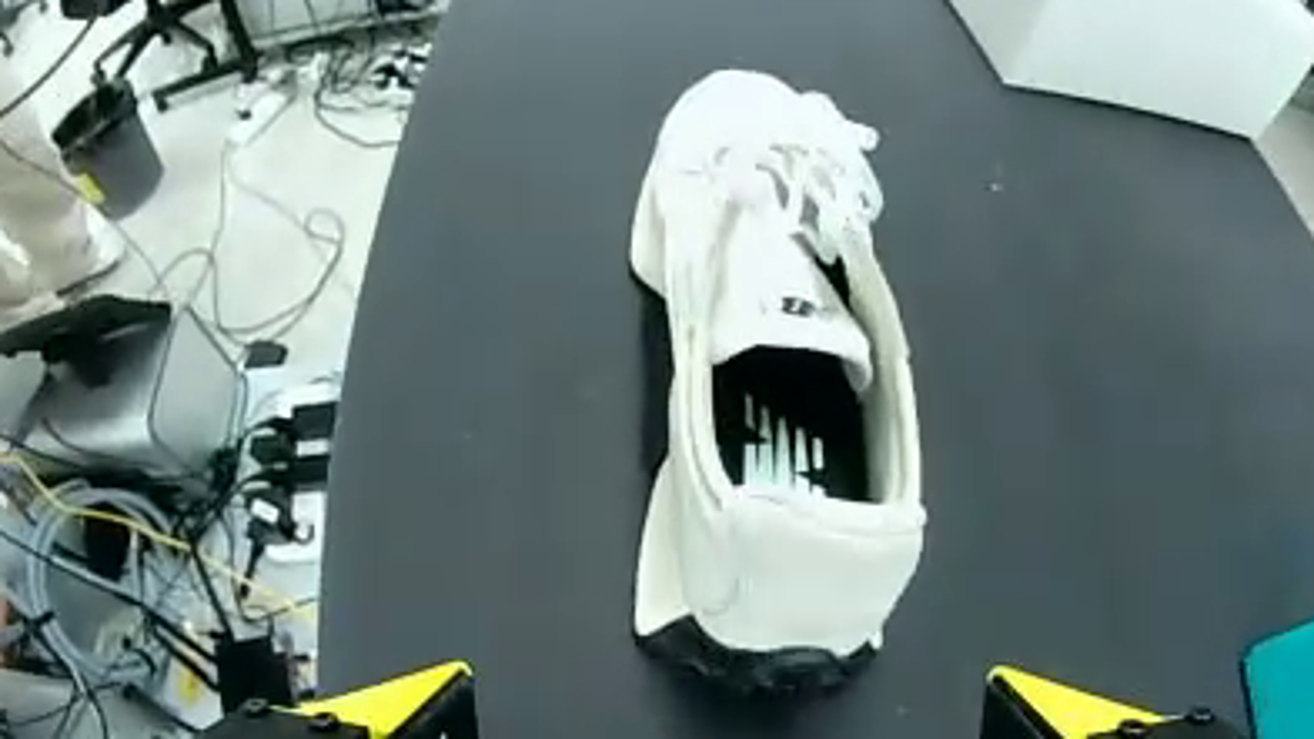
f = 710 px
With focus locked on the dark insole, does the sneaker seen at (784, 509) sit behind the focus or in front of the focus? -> in front of the focus
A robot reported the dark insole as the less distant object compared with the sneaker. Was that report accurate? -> no
